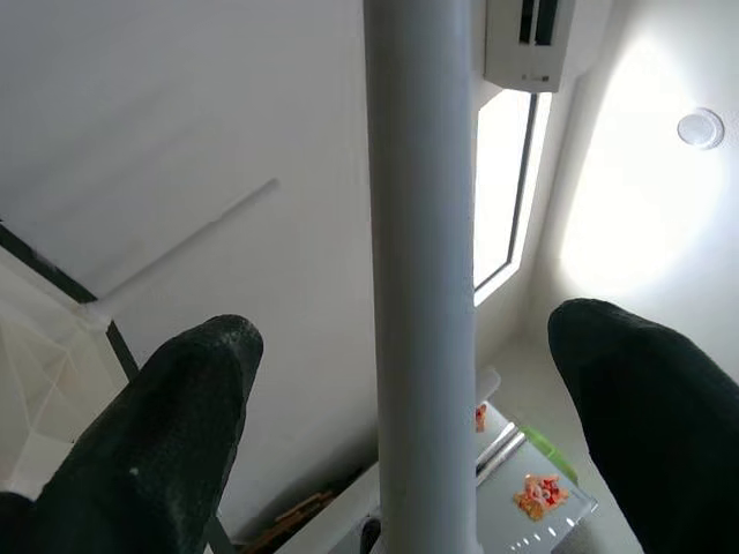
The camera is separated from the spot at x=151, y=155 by 755 millimetres.
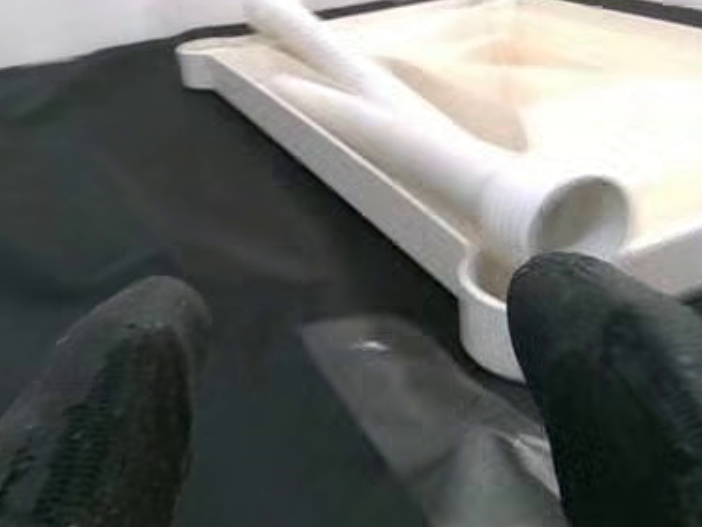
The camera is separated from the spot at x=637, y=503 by 70 millimetres.
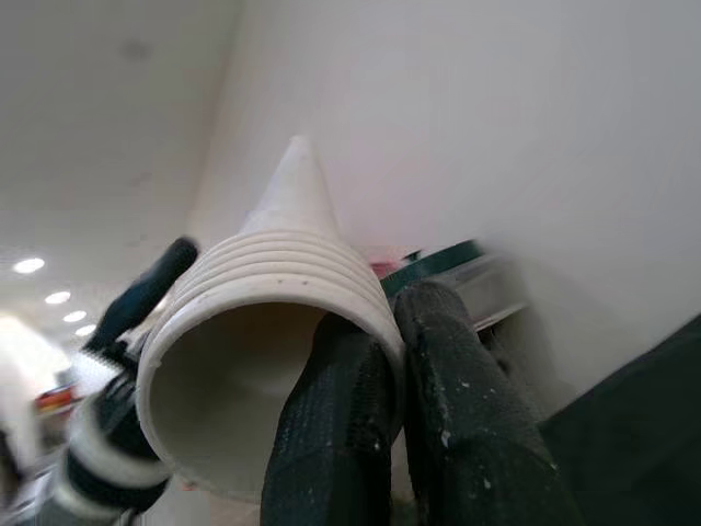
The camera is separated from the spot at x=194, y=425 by 87 millimetres.
